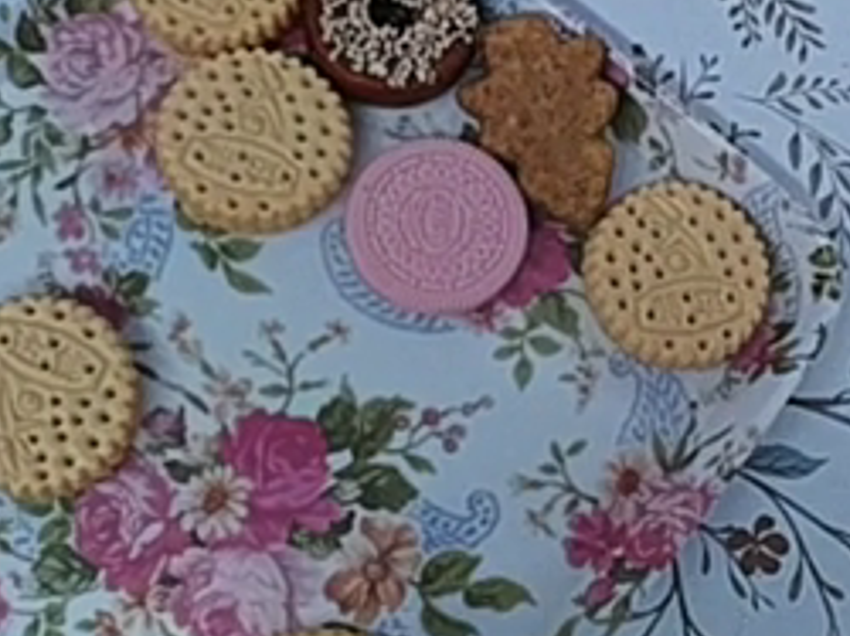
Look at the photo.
**Question:** Grasp planning: width of the round tan cookie at x=674, y=256 in inches?
**Answer:** About 2 inches.

